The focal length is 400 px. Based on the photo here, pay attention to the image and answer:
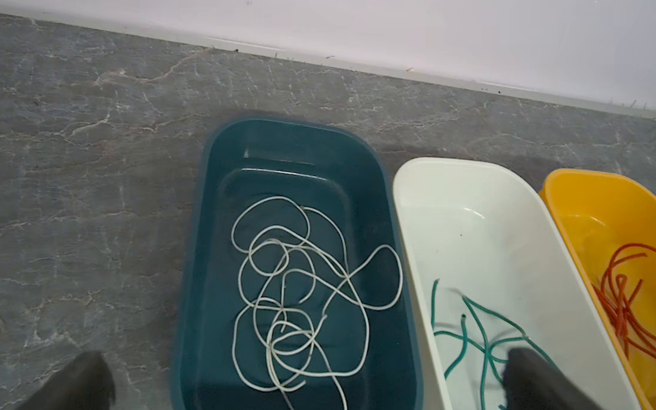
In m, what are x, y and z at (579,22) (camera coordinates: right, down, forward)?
(0.352, -0.242, 0.563)

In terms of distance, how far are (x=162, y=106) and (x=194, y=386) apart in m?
0.256

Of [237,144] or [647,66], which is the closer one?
[237,144]

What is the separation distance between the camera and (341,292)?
36.1cm

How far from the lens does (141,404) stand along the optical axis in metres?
0.288

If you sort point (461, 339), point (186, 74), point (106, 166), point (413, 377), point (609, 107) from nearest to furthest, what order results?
point (413, 377), point (106, 166), point (461, 339), point (186, 74), point (609, 107)

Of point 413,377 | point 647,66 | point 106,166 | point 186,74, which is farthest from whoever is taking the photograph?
point 647,66

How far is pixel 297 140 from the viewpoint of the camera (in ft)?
1.232

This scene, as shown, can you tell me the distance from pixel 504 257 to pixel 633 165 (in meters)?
0.325

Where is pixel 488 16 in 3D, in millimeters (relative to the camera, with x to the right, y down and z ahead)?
(215, -240, 530)

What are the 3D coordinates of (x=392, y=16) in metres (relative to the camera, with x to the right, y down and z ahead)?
(0.083, -0.234, 0.508)

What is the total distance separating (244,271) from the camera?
348 millimetres

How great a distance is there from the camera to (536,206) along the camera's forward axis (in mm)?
412

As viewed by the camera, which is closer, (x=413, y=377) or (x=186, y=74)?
(x=413, y=377)

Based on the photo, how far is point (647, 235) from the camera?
48.3 cm

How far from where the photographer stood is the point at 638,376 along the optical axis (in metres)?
0.430

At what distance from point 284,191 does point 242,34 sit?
23.3cm

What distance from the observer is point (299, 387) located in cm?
32.1

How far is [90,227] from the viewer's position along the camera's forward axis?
32.7 centimetres

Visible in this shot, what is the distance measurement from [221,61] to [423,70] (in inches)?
11.79

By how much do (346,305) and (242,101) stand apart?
23.5 centimetres

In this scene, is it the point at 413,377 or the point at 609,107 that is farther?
the point at 609,107

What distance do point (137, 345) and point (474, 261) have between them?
1.054ft
